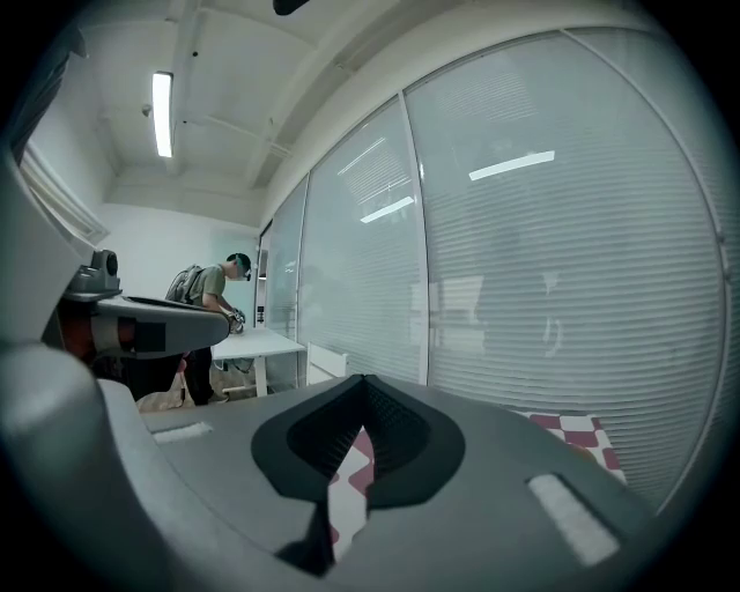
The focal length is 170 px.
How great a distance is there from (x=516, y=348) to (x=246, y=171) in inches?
154.58

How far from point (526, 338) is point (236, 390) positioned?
7.891ft

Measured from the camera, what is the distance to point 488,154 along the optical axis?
0.44 meters

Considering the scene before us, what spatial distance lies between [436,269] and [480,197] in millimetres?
290

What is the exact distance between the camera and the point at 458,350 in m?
0.51

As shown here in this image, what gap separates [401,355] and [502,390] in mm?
372

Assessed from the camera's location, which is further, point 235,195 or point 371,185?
point 235,195

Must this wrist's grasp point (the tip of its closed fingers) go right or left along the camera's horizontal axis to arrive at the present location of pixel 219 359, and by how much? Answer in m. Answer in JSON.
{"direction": "left", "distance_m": 0.824}

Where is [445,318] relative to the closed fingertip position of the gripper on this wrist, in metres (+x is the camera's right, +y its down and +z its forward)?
(0.266, 0.039, 0.446)

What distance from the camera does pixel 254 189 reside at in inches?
108.05

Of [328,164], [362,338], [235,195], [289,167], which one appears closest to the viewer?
[362,338]

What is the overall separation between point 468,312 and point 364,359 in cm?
51.3

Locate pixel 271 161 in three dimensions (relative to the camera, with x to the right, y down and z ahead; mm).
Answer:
(-1624, -2175, 2314)

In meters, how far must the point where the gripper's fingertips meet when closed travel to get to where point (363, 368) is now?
0.77

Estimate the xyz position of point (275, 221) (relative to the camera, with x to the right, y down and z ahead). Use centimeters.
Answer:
(-119.2, -90.0, 202.4)

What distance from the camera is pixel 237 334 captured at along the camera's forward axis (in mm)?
1338

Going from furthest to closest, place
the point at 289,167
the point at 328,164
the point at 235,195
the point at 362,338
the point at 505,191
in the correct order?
the point at 235,195
the point at 289,167
the point at 328,164
the point at 362,338
the point at 505,191

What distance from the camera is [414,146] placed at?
2.146ft

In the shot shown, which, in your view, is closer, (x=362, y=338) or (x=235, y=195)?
(x=362, y=338)

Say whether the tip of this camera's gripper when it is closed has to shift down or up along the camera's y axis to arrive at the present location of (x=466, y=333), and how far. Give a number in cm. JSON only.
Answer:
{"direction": "down", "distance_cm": 8.1}

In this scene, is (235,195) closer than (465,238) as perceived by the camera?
No

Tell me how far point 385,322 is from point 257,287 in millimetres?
2766

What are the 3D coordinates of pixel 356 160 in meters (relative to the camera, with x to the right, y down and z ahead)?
(-0.071, -0.817, 0.943)

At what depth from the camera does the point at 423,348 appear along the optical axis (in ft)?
1.90

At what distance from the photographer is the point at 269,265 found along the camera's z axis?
78.89 inches

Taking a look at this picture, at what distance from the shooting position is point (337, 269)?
98.6cm

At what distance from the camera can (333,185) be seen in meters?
1.10
